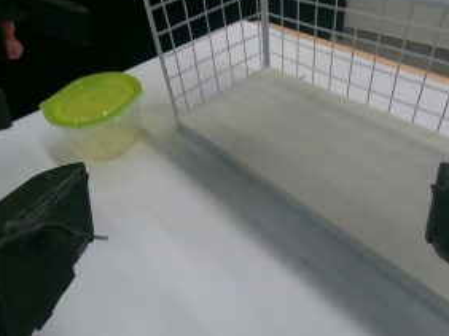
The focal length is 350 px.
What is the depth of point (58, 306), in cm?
26.6
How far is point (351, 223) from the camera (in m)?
0.27
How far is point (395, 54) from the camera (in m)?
1.70
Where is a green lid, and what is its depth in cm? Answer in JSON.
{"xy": [94, 99], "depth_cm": 37.8}
